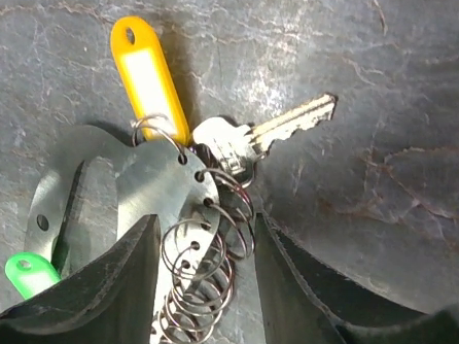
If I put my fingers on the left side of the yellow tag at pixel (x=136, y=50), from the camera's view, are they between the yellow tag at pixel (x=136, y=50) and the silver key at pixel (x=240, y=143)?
no
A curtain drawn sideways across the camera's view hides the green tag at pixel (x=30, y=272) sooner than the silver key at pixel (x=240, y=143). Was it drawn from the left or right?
left
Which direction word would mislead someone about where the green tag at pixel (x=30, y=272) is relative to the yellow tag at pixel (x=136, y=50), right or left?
right
